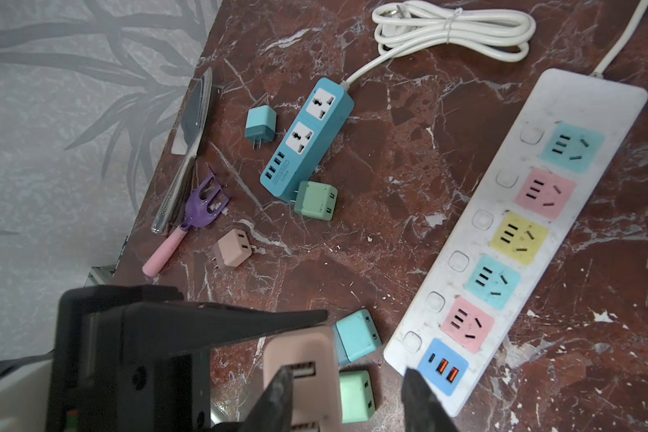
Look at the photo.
In a mirror-image copy of this photo, is the teal plug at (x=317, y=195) to the left or right of the white power strip?
=> right
In a Ken Burns effect going from the white power strip to the teal plug, does the view drift left or right?
=> left
A curtain is lowered over the photo from its top edge. Which of the white power strip or the teal plug gets covered first?
=> the white power strip
